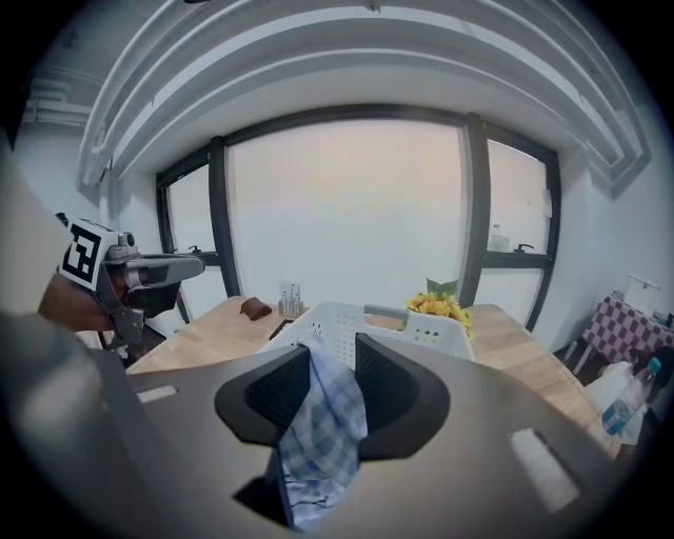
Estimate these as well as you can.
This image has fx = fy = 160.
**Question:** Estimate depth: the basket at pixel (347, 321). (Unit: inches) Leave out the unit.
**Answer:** 12

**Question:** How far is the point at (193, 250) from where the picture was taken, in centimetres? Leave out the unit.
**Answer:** 114

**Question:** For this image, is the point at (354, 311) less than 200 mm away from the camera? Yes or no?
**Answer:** No

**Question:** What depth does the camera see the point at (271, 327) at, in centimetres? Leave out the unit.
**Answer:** 55

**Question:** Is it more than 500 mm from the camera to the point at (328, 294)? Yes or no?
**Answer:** Yes

